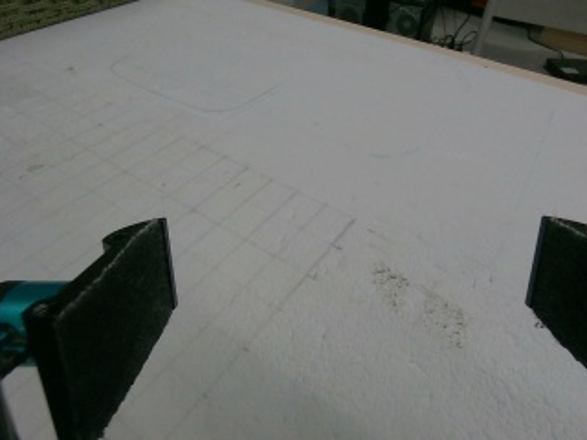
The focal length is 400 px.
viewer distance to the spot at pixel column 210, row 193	24 centimetres
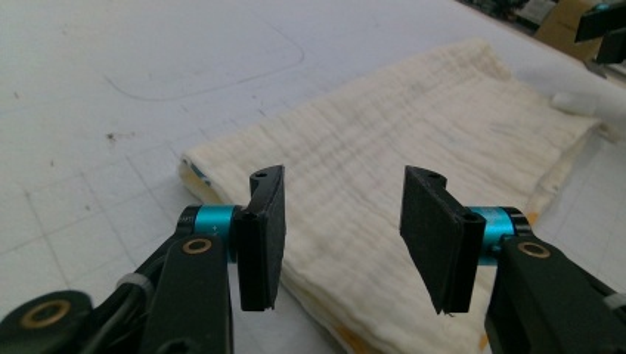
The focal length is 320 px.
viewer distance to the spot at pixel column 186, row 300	5 centimetres
